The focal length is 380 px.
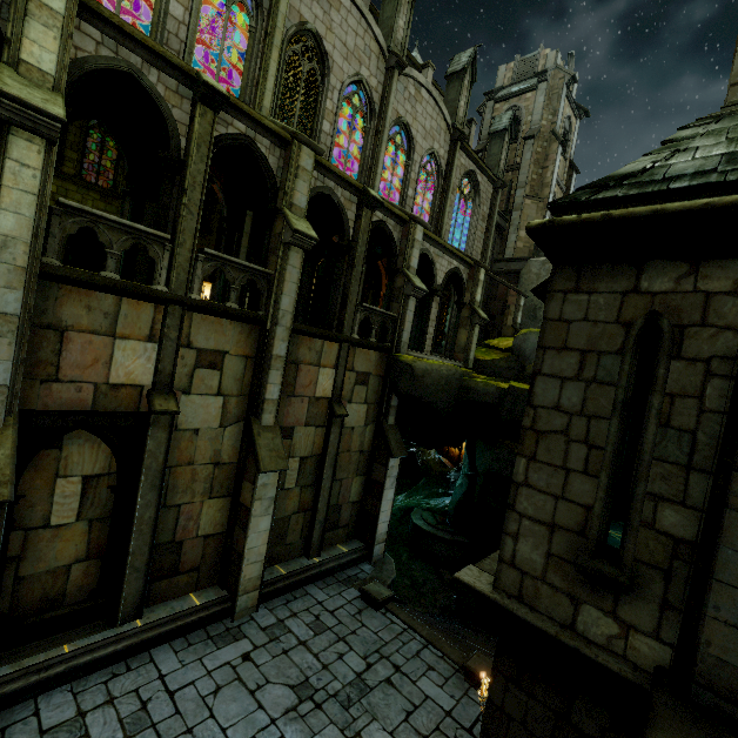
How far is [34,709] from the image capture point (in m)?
7.46

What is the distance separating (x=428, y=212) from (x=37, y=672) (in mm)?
23735

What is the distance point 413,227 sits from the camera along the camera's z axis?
15.7 m

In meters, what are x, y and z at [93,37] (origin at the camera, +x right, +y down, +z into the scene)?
(-5.78, -6.95, 7.89)

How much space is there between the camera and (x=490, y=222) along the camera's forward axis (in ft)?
86.8

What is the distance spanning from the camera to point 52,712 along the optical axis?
744cm

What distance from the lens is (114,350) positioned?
8589 millimetres

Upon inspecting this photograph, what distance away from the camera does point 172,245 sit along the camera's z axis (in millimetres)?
9328

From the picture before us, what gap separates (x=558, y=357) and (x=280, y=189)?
33.4ft

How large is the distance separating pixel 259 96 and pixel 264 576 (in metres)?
16.3

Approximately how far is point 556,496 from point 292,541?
37.5ft

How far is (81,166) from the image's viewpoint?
22.7 m

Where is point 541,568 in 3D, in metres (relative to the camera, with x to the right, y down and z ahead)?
(1.86, 2.15, 4.05)

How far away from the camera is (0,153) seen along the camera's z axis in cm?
663

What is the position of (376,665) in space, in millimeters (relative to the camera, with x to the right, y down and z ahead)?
(197, 7957, 10039)

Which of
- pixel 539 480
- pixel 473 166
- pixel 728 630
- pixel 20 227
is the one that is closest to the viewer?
pixel 728 630

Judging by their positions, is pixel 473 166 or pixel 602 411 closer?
pixel 602 411

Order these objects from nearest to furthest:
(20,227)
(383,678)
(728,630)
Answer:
(728,630) < (20,227) < (383,678)

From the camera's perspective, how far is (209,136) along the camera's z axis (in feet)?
31.0

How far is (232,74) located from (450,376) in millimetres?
25443

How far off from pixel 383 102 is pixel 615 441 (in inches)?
752

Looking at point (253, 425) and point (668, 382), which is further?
point (253, 425)

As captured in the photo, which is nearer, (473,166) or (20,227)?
(20,227)
